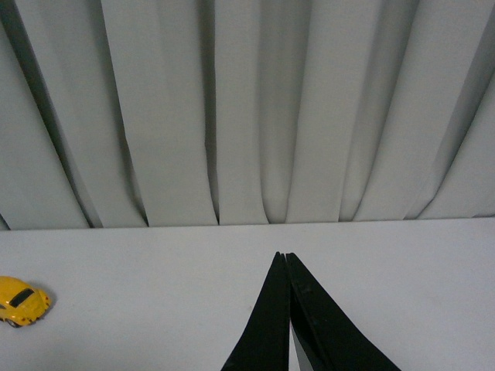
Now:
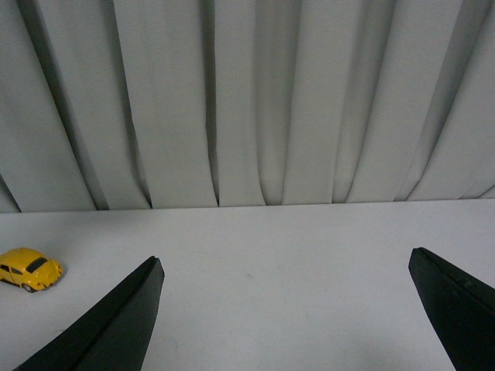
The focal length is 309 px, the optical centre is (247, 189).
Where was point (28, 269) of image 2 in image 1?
[12, 303]
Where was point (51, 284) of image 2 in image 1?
[37, 318]
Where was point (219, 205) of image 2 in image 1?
[219, 224]
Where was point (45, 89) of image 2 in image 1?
[28, 103]
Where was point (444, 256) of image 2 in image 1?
[461, 284]
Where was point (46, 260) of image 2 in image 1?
[32, 291]
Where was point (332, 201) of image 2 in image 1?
[339, 219]
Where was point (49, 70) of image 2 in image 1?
[33, 83]
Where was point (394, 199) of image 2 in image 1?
[404, 218]
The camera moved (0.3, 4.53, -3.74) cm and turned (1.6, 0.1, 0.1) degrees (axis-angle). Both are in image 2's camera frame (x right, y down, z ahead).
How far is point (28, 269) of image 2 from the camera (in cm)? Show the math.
In image 1: (12, 303)
Lens distortion: small
With the camera's turn undone = (12, 303) rotated by (-1.6, -0.1, -0.1) degrees = (9, 313)
Disparity in y = 313 − 269 = 44 px
Pixels from centre = 313 − 189 = 124 px
Depth = (focal length × move down − pixels from centre × move ahead) ÷ disparity = (309 × 4.53 − 124 × (-3.74)) ÷ 44 = (1399.77 − (-463.76)) ÷ 44 = 1863.53 ÷ 44 = 42.4 cm
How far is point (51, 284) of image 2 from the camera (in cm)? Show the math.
In image 1: (37, 318)
Lens distortion: small
With the camera's turn undone = (37, 318) rotated by (-1.6, -0.1, -0.1) degrees = (34, 329)
Disparity in y = 329 − 284 = 45 px
Pixels from centre = 329 − 189 = 140 px
Depth = (focal length × move down − pixels from centre × move ahead) ÷ disparity = (309 × 4.53 − 140 × (-3.74)) ÷ 45 = (1399.77 − (-523.6)) ÷ 45 = 1923.37 ÷ 45 = 42.7 cm
